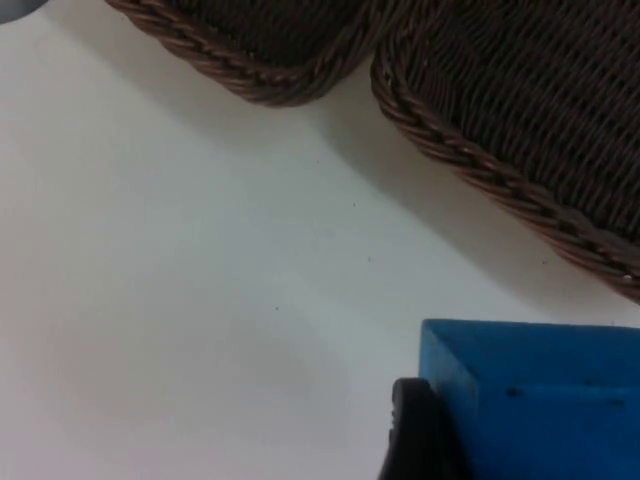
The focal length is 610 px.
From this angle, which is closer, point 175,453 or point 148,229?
point 175,453

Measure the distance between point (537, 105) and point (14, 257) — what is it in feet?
0.970

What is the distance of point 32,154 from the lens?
35.6 cm

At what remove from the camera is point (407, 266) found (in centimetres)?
32.7

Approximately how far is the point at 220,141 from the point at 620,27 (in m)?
0.228

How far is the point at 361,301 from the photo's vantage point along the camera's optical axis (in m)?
0.324

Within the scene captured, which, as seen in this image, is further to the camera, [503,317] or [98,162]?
[98,162]

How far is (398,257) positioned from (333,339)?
0.183 feet

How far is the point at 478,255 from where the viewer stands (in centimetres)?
32.6

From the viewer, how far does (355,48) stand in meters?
0.280

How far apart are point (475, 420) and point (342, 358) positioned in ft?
0.751

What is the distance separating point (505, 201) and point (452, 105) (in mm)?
83

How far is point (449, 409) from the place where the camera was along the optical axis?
0.337ft

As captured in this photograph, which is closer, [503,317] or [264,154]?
[503,317]

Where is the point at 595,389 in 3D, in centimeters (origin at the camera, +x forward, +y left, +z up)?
(9.0, -4.0, -2.0)

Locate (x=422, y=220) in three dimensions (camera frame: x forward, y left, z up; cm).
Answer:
(33.2, -5.3, 1.7)

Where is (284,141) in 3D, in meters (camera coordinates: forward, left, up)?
(0.348, 0.022, 0.062)

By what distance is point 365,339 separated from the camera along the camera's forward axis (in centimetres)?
32.0

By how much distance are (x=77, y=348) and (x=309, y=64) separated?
19.1 centimetres

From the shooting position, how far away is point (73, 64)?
1.207 feet

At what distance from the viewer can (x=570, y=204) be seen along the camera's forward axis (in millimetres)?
312
